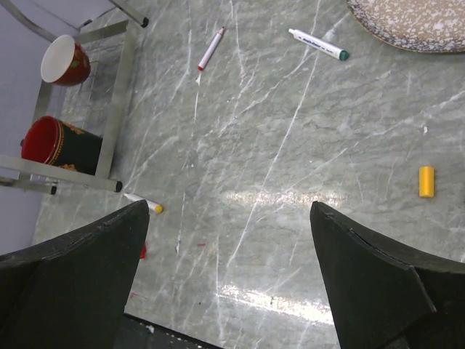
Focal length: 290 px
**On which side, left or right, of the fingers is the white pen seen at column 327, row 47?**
Right

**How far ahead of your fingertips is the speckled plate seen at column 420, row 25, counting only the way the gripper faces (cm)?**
25.8 centimetres

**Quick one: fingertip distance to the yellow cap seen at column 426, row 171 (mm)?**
243 millimetres

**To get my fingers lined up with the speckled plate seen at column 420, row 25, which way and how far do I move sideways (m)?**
Right 0.212 metres

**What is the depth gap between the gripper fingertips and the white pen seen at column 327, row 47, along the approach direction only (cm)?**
29.3 centimetres

